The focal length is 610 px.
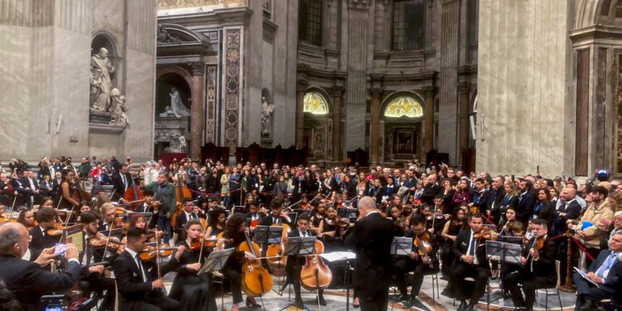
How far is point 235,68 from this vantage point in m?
28.9

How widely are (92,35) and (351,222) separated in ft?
37.6

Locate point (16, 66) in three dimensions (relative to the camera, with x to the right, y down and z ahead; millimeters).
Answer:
(-8424, -2532, 17359)

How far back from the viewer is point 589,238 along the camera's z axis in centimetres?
884

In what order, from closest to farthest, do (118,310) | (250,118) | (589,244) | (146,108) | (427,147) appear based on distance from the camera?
(118,310), (589,244), (146,108), (250,118), (427,147)

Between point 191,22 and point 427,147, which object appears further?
point 427,147

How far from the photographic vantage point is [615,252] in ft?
23.4

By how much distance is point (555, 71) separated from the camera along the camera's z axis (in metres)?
16.4

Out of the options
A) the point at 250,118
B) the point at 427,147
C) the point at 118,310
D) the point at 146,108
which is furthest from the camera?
the point at 427,147

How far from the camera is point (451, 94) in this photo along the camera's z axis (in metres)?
34.8

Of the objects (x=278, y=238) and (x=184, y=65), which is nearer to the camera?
(x=278, y=238)

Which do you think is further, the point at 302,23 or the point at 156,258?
the point at 302,23

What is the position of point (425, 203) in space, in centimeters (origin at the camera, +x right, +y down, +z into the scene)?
(242, 102, 1284)

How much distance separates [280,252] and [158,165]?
30.6 ft

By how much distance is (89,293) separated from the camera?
7395 millimetres

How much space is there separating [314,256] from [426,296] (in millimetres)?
2231

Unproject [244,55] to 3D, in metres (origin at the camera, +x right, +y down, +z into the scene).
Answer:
(-3.16, -4.73, 28.70)

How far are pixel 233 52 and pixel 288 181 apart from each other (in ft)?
34.4

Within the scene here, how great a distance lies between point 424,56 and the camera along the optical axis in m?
36.4

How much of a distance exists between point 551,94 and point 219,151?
1634cm

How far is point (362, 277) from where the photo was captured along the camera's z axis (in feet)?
23.2

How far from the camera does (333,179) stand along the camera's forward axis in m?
19.8

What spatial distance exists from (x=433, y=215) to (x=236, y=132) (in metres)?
18.3
